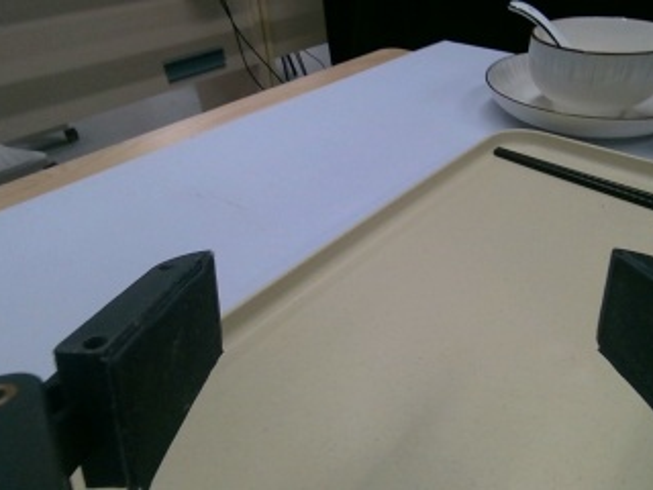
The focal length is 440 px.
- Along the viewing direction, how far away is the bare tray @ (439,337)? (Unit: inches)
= 8.0
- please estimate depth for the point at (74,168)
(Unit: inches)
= 16.7
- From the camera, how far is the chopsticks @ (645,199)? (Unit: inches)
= 10.6
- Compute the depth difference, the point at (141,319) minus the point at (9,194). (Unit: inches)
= -12.7
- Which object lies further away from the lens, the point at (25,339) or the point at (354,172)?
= point at (354,172)
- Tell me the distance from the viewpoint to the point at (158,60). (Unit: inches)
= 51.8
